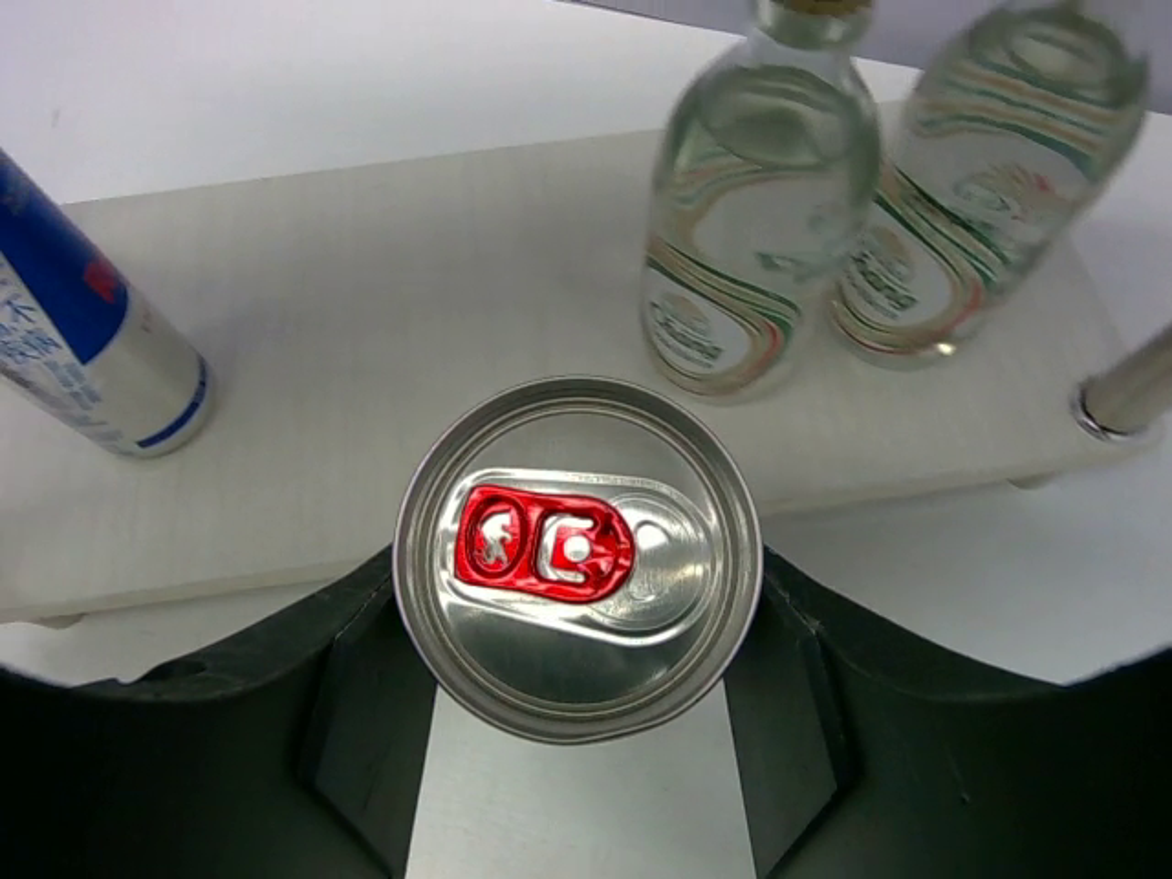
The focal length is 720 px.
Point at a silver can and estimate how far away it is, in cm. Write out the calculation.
Location: (579, 531)
Edge pixels: (402, 613), (752, 505)
Span in the image = √((752 − 402)² + (613 − 505)²) = 366 px
Physical span ≈ 5.2 cm
Distance from the camera = focal length × physical span / span in the image = 720 × 5.2 / 366 = 10.2 cm
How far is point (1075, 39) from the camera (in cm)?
17.8
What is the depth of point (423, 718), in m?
0.12
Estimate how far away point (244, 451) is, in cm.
28.4
